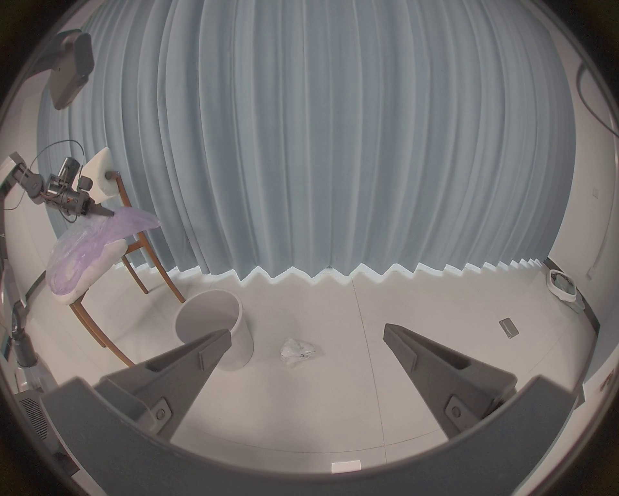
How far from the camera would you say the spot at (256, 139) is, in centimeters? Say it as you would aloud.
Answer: Fifty-two centimetres
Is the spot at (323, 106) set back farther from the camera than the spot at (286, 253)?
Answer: No
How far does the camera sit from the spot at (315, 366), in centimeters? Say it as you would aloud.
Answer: Fifty-one centimetres
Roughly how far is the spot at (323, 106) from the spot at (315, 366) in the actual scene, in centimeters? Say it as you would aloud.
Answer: Ninety-three centimetres
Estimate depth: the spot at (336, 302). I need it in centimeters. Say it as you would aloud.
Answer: Seventy-five centimetres
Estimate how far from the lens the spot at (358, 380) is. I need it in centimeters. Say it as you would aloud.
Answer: Forty-six centimetres
